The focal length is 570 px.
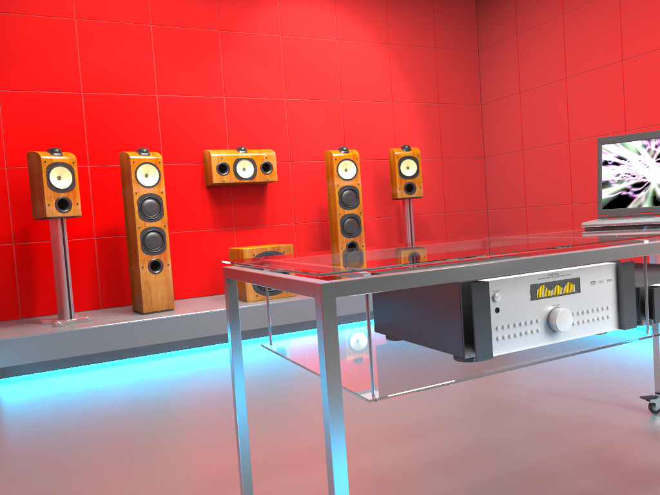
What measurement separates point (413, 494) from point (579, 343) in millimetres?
686

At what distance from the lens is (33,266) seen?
381 cm

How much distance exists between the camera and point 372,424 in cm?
212

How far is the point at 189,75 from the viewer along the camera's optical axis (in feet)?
13.9

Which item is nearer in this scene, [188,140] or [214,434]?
[214,434]

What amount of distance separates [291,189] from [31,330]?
2150mm

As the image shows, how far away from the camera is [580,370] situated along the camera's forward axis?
2.62 m

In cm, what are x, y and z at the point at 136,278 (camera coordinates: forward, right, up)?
(364, -123, -19)

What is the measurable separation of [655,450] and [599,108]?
10.5 ft

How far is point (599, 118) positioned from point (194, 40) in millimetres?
3084

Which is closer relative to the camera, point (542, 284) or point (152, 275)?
point (542, 284)

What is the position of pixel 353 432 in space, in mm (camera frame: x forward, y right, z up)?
(2049, 84, -664)

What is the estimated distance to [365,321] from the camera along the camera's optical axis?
418 centimetres

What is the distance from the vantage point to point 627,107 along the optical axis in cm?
408

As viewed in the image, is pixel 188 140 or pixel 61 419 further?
pixel 188 140

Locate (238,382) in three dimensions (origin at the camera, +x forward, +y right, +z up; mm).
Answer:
(1344, -216, -318)

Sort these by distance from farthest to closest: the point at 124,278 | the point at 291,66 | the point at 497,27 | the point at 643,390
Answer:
the point at 497,27
the point at 291,66
the point at 124,278
the point at 643,390

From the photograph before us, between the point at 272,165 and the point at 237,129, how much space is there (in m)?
0.43

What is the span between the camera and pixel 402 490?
5.24 ft

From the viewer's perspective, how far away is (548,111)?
4.73 metres

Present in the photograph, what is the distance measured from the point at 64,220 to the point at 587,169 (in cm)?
375

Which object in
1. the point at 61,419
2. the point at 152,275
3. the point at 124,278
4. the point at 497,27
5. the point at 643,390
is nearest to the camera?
the point at 643,390

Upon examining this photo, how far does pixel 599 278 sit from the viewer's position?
3.87 feet
